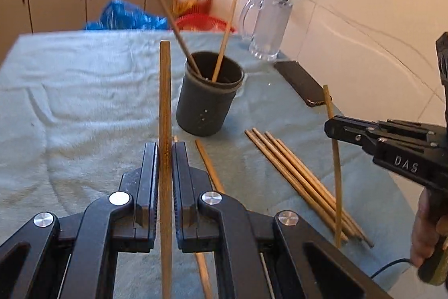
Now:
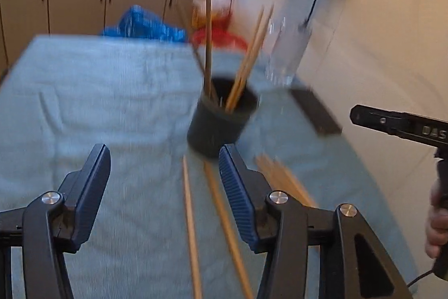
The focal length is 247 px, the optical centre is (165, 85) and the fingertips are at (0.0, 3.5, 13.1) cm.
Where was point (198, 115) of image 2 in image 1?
[185, 94]
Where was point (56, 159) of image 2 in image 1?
[48, 151]
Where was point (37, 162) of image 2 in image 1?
[31, 156]
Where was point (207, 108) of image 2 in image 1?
[192, 85]
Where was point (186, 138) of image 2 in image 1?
[175, 117]
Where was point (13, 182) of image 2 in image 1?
[9, 178]
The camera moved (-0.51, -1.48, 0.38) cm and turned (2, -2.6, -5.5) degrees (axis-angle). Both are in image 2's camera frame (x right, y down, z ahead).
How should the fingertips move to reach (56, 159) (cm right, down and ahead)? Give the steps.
Match in image 1: (48, 151)
Lens distortion: too large to triangulate
Depth ≈ 29.9 cm
Right of the camera ≈ -14.7 cm
Down from the camera ≈ 9.9 cm
From the fingertips = (right, down, depth) - fingertips = (-14.7, 9.9, 29.9) - (0.0, 3.5, 13.1) = (-14.7, 6.4, 16.8) cm
Would the fingertips close on that exact spot? no
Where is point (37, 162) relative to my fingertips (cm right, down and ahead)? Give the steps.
Match in image 1: (31, 156)
Lens distortion: too large to triangulate
Depth ≈ 28.7 cm
Right of the camera ≈ -17.1 cm
Down from the camera ≈ 10.2 cm
From the fingertips = (right, down, depth) - fingertips = (-17.1, 10.2, 28.7) - (0.0, 3.5, 13.1) = (-17.1, 6.7, 15.6) cm
Would the fingertips close on that exact spot? no
